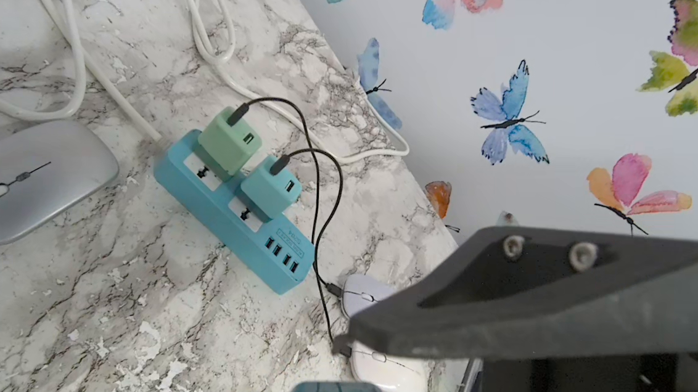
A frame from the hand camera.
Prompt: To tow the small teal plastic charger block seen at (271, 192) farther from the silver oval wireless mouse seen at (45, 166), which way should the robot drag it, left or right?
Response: Right

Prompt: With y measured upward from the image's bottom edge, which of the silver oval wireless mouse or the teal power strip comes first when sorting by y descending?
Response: The silver oval wireless mouse

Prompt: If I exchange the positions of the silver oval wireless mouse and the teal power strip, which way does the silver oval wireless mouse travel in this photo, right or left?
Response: Right

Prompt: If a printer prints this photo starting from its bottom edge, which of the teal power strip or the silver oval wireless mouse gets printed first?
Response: The teal power strip

